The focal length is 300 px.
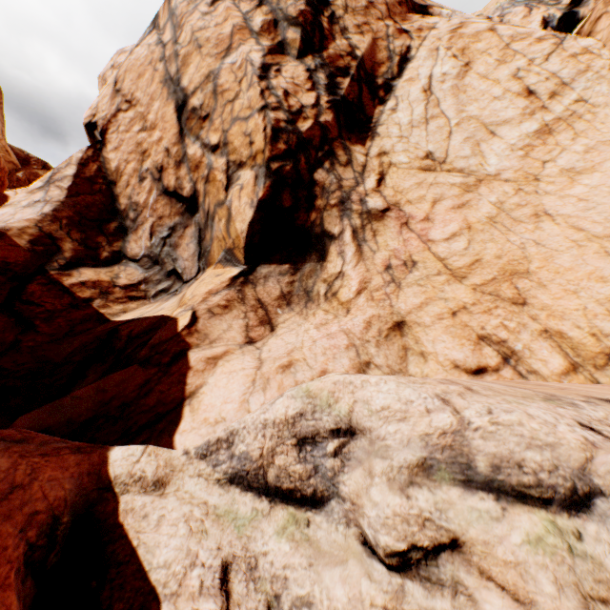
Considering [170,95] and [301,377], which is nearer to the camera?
[301,377]

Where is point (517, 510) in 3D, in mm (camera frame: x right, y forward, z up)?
(1945, 2797, -1884)

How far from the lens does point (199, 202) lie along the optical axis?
12977 millimetres

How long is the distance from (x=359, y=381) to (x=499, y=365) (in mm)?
4585

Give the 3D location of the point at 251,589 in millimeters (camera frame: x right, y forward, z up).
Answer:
(-635, 3598, -3356)

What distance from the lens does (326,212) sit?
1098 cm

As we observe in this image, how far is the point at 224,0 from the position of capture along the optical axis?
13.2 m

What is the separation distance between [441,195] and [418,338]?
553cm

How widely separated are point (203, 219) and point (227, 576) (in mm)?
12056

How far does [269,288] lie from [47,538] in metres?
8.01

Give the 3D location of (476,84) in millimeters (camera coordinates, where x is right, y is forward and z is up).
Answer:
(6933, 12359, 8941)

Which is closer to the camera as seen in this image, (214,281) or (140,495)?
(140,495)

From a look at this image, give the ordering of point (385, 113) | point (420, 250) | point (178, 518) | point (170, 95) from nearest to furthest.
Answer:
point (178, 518), point (420, 250), point (385, 113), point (170, 95)

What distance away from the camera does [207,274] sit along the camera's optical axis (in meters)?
10.7

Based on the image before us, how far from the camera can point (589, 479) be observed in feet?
9.01

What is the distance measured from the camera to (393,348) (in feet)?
26.5

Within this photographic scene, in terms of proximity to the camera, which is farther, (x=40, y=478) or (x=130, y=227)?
(x=130, y=227)

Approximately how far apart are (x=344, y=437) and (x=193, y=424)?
11.5 ft

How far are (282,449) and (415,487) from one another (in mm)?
1896

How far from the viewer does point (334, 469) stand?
416cm

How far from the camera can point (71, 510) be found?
3709 mm

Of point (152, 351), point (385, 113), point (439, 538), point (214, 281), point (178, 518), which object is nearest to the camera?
point (439, 538)

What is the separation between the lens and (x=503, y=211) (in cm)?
976
